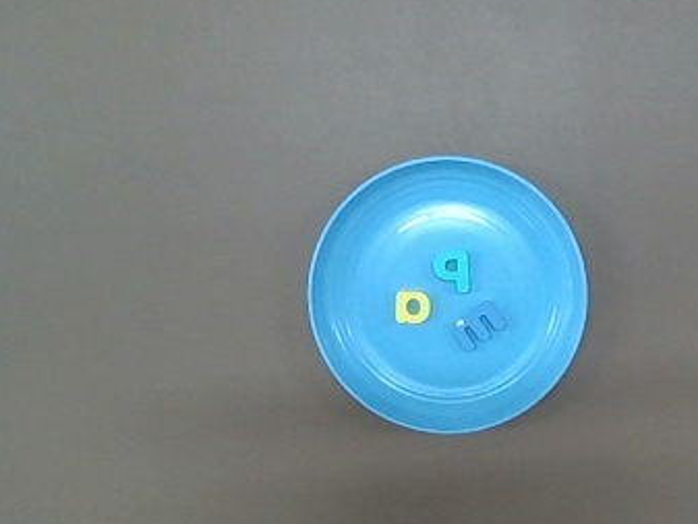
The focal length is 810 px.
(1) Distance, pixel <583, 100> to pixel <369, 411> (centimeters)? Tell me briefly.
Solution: 27.7 centimeters
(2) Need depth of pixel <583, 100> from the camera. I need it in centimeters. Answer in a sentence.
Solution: The depth is 56.6 centimeters.
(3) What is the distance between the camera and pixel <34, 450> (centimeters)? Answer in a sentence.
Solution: That's 64.6 centimeters.
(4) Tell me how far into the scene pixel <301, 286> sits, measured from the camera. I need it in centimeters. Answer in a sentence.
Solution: I'd say 60.6 centimeters.
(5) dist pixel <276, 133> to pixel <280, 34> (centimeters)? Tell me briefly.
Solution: 7.0 centimeters or so.
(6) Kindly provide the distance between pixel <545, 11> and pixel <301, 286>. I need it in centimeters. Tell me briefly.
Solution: roughly 26.6 centimeters
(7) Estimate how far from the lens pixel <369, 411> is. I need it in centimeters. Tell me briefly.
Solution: Close to 60.5 centimeters.
